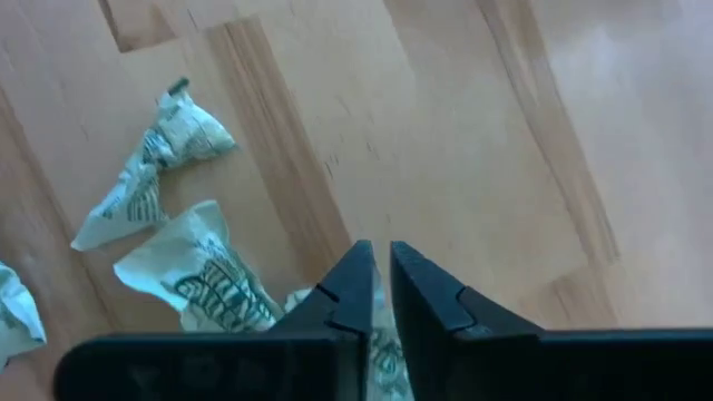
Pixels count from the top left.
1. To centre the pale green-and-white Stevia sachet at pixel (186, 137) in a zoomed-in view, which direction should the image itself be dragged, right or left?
right
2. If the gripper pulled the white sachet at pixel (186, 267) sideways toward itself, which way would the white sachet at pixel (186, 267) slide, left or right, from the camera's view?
right
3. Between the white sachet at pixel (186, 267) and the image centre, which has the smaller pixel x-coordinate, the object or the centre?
the object
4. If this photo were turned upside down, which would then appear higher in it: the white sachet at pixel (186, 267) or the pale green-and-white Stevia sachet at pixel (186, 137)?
the white sachet
